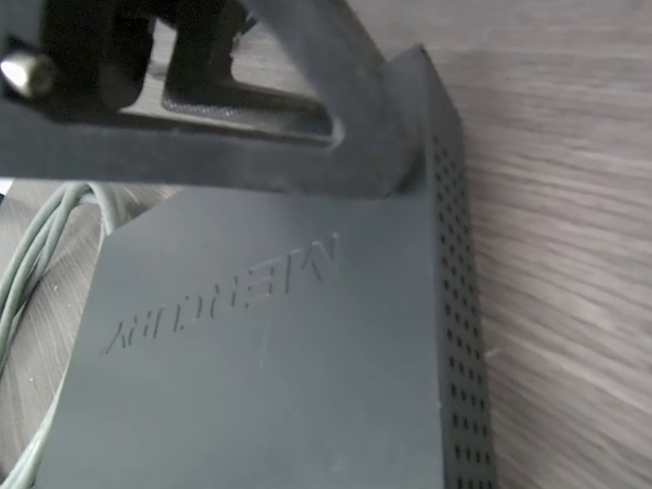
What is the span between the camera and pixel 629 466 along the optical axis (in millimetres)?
68

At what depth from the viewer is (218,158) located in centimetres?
8.3

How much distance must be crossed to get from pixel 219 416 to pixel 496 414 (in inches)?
2.56

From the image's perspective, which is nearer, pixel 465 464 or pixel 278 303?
pixel 465 464

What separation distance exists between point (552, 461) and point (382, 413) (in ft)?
0.116

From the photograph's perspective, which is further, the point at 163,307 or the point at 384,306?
the point at 163,307

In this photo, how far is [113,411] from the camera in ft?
0.431

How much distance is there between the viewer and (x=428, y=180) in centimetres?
9.1

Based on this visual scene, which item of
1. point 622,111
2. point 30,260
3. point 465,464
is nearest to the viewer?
point 465,464

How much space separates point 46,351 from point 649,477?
296 mm

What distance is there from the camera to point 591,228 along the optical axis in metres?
0.090

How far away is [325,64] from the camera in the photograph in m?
0.077

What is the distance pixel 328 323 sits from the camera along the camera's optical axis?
0.093 meters

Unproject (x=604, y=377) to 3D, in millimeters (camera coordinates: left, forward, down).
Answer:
(-53, 77, 24)

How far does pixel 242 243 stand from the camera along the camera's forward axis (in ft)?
0.423

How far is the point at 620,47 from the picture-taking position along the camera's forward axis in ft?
0.339

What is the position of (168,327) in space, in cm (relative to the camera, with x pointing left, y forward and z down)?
(4.8, 13.5, 2.5)

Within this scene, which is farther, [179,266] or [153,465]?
[179,266]

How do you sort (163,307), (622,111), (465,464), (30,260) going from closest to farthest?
(465,464)
(622,111)
(163,307)
(30,260)

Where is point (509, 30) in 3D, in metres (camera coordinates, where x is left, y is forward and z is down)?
(-0.054, 0.129, -0.057)

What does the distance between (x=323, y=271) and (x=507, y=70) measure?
0.250 feet

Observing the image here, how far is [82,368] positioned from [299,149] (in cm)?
12.0

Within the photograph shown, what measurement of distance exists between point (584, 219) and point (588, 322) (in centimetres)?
2.2
